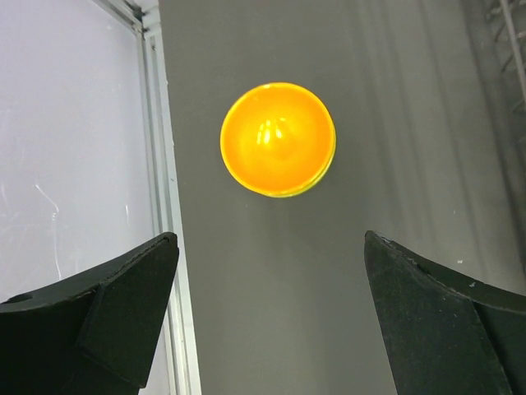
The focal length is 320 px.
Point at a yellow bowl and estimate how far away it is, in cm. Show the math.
Pixel: (278, 135)
Endpoints: (260, 193), (296, 84)
Span in the image = √((296 - 260)² + (193 - 84)²) = 115 px
Physical span ≈ 11.2 cm
Depth = focal length · physical span / span in the image = 320 · 11.2 / 115 = 31.2 cm
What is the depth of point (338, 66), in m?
0.379
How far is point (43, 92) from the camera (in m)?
0.372
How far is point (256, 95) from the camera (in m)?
0.323
